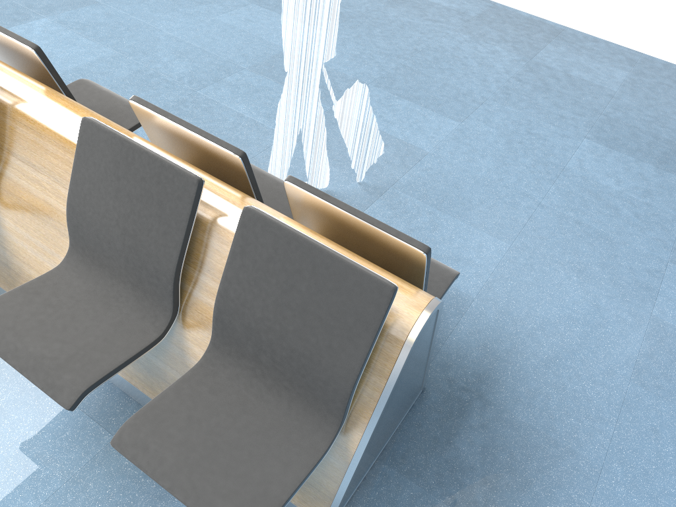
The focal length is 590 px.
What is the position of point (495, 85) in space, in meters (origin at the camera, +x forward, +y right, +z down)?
(4.49, 1.21, -1.29)

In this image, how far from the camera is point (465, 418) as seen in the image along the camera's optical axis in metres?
2.26

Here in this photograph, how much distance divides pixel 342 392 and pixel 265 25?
3.88m

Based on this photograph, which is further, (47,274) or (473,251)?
(473,251)

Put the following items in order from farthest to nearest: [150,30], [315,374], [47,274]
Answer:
[150,30] → [47,274] → [315,374]

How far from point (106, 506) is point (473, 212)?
7.50 ft

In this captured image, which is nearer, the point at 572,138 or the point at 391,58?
the point at 572,138

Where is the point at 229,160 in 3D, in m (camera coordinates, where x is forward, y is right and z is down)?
(1.86, -0.35, -0.30)

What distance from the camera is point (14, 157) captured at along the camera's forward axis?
83.9 inches

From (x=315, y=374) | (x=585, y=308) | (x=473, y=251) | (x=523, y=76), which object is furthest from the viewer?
(x=523, y=76)

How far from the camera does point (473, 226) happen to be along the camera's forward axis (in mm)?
3165

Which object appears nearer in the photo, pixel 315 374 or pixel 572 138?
pixel 315 374

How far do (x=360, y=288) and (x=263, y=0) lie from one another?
4.33 meters

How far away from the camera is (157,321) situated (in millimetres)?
1907

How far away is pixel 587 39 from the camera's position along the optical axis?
550cm

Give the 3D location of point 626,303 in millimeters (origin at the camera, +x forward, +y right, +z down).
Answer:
(2878, 1417, 245)

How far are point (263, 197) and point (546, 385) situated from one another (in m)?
1.42

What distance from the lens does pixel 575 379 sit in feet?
8.15

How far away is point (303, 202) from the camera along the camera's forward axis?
5.86ft

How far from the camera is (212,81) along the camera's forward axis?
12.9 ft

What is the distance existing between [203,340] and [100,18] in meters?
3.50

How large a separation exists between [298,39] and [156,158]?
1.09m

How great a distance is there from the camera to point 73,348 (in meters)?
1.78
